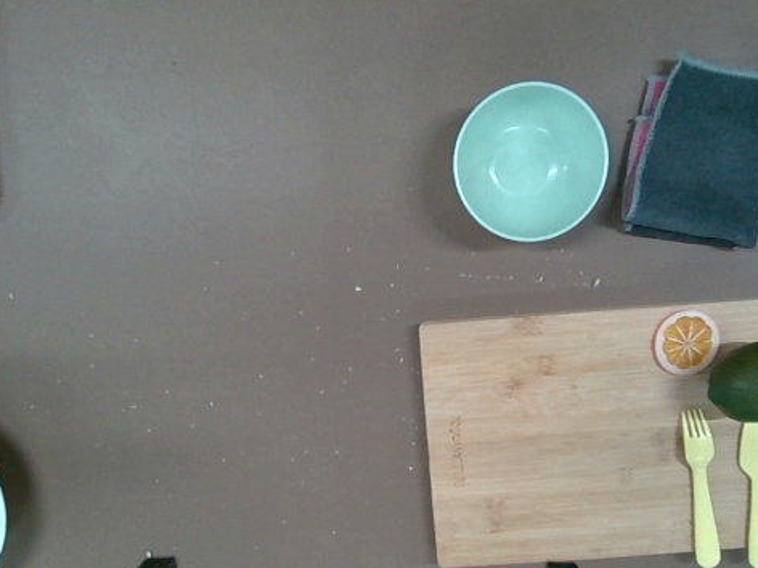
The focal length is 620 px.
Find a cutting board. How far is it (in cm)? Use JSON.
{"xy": [553, 408], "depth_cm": 55.6}
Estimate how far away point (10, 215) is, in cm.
55.0
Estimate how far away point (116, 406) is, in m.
0.584
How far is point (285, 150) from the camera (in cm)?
53.2
